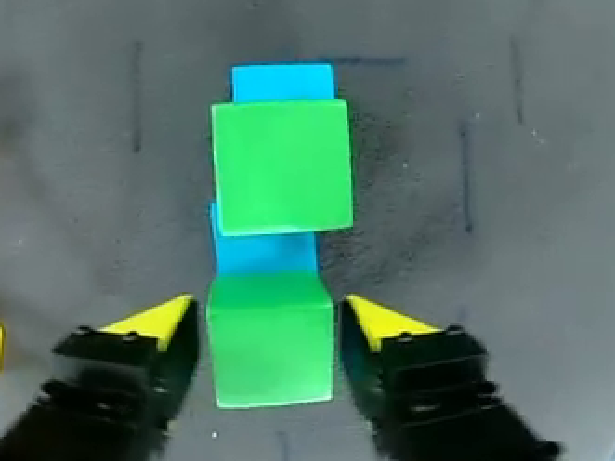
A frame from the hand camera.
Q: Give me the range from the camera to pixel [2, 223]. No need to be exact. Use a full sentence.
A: Relative to the camera, pixel [2, 223] sits at a depth of 13 centimetres.
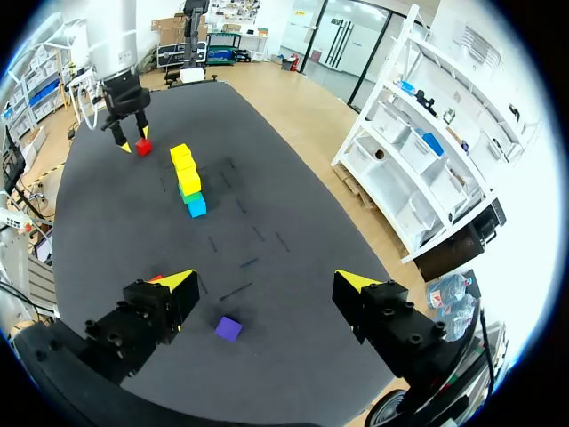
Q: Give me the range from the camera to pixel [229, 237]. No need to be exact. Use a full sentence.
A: Relative to the camera, pixel [229, 237] sits at a depth of 33 centimetres.
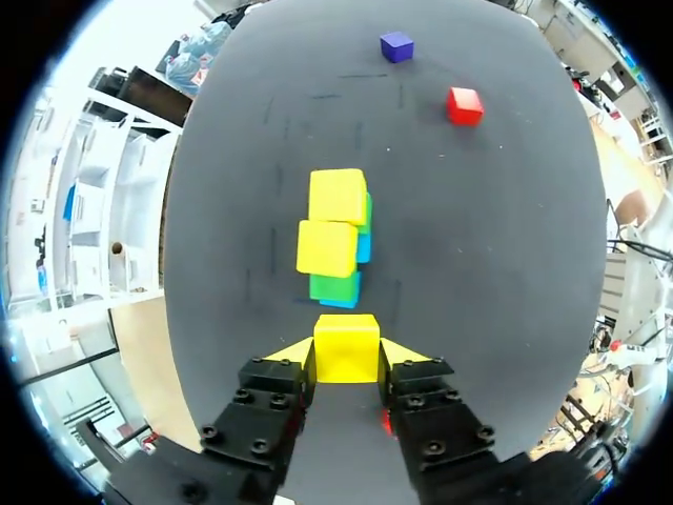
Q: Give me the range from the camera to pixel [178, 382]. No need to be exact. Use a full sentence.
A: Relative to the camera, pixel [178, 382] sits at a depth of 121 centimetres.
